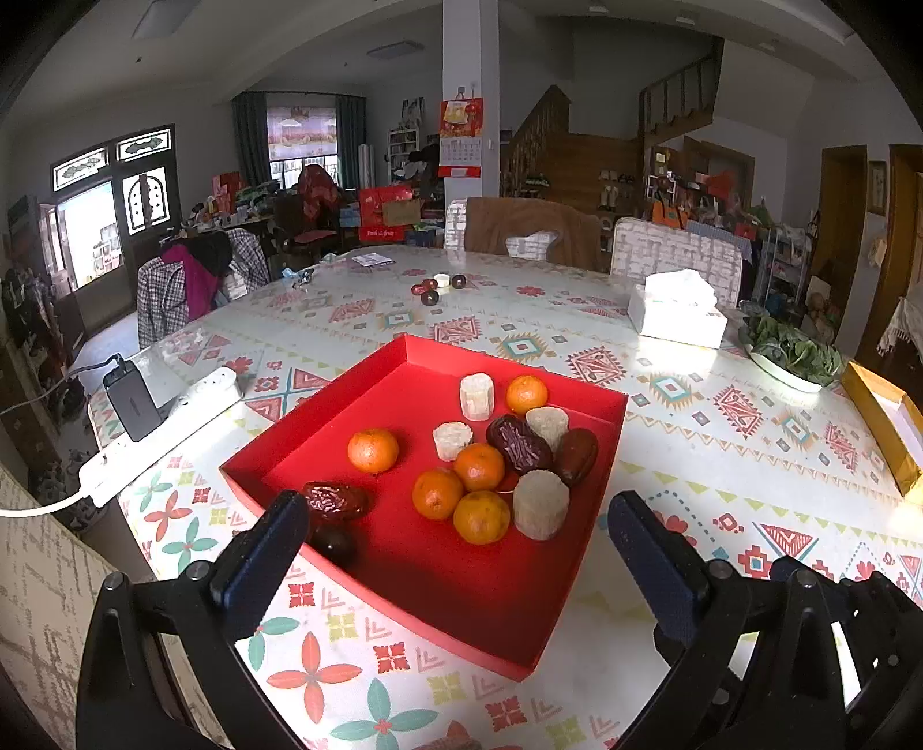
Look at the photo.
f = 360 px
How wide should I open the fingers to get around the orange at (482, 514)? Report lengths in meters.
0.031 m

